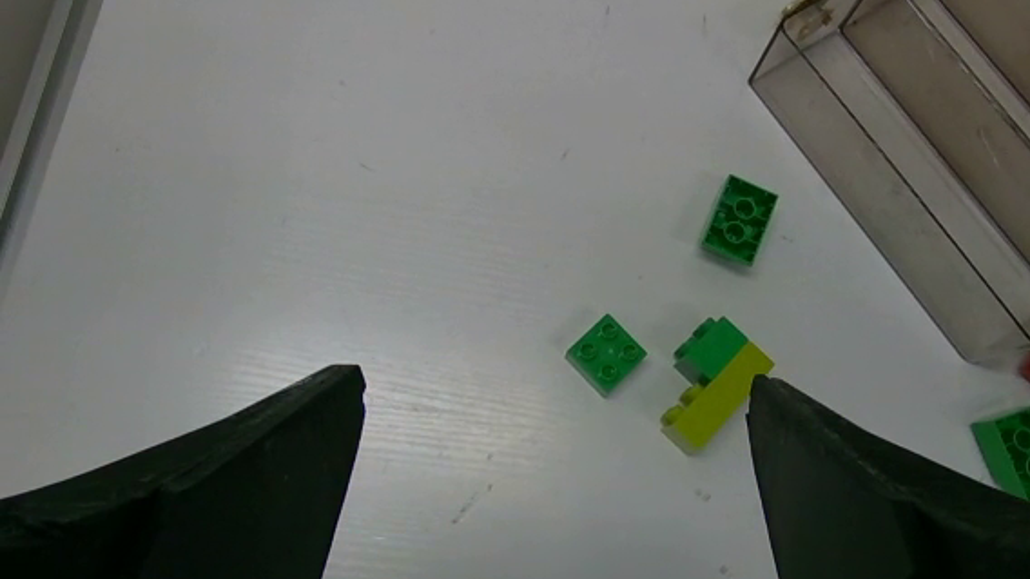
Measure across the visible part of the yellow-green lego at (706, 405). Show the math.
True span ≈ 6.7 cm
Edge pixels: (673, 442), (759, 348)
Span in the image = √((759 − 673)² + (442 − 348)²) = 127 px
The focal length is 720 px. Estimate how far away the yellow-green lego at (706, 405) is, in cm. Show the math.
Depth = focal length × true span / span in the image = 720 × 6.7 / 127 = 38.0 cm
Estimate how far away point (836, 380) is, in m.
0.410
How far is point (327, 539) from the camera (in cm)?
13.1
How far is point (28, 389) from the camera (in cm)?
36.9
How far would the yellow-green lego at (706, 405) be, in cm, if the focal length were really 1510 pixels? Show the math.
Depth = focal length × true span / span in the image = 1510 × 6.7 / 127 = 79.7 cm
